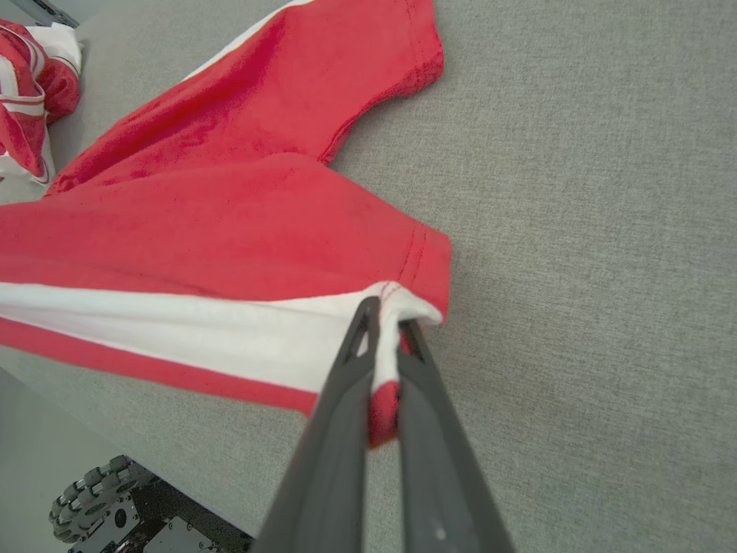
How much deeper does the point at (193,33) sit in the image than the point at (379,181) (centimeters)? Round it. It's 14cm deeper.
Judging by depth only, is the point at (230,419) nearer to the viewer than the point at (377,213)? Nope.
Along the viewing direction, how far away is the point at (606,379) (centimeters)? Round it. Roughly 17cm from the viewpoint.
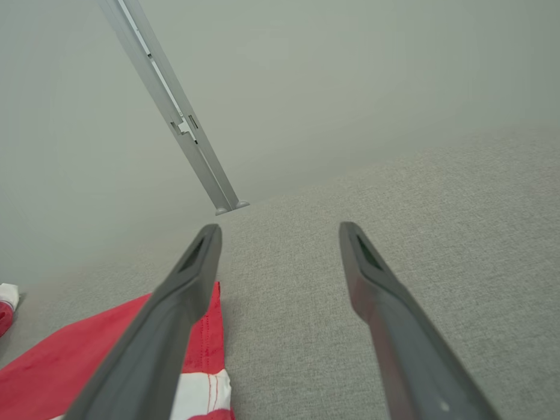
Judging by depth only, is the point at (264,401) nearer to the viewer than the point at (260,65)? Yep.
Along the viewing direction, how far away is the point at (480,196) (centimeters)? Round it. Roughly 31cm from the viewpoint.
